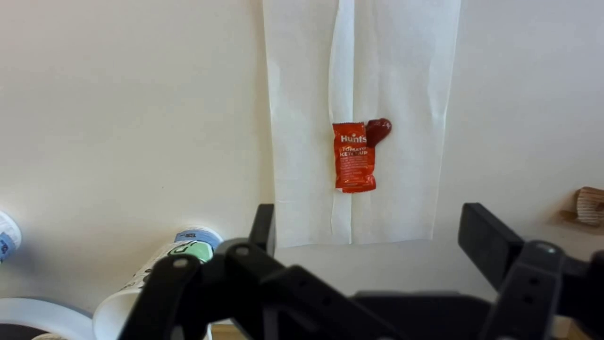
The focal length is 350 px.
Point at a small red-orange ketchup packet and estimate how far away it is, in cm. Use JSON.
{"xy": [355, 156], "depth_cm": 31.8}
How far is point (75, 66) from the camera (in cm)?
29.8
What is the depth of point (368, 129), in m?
0.308
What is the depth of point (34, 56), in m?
0.295
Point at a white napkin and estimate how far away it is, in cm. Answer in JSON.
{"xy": [359, 62], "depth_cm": 28.9}
